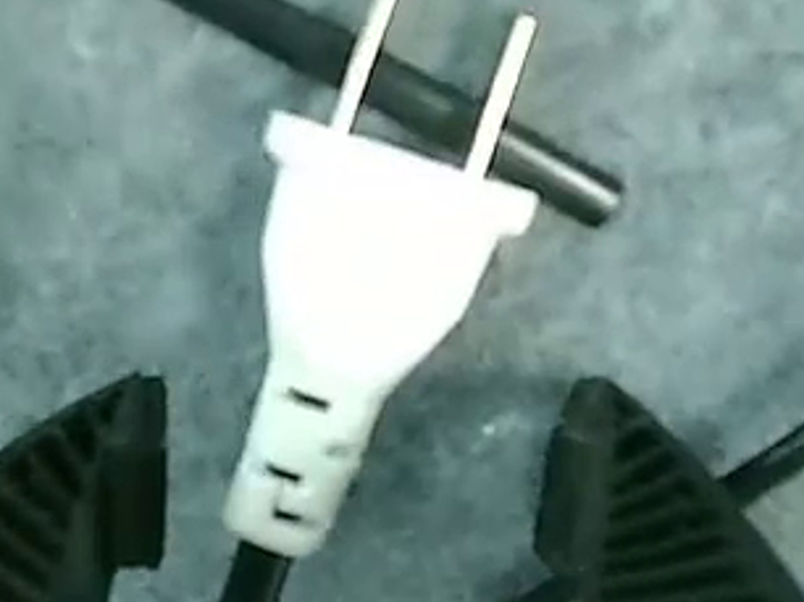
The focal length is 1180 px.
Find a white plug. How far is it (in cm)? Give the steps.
Position in the image: (384, 235)
Opposite edges: (272, 203), (456, 323)
Apparent size = sqrt((456 - 272)^2 + (323 - 203)^2) = 220 px
Actual size ≈ 2.3 cm
Distance = focal length * actual size / apparent size = 1180 * 2.3 / 220 = 12.3 cm
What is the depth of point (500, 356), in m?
0.135
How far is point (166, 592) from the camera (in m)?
0.153
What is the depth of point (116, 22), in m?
0.133
